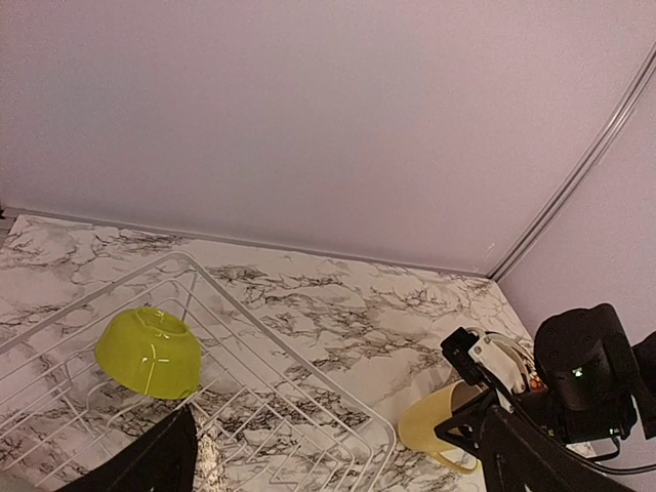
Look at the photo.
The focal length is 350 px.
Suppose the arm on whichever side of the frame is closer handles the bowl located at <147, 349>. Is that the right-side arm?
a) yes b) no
b
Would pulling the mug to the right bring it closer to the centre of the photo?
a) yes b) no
b
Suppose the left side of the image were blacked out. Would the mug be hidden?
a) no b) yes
a
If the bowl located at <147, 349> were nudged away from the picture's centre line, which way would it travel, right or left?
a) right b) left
b
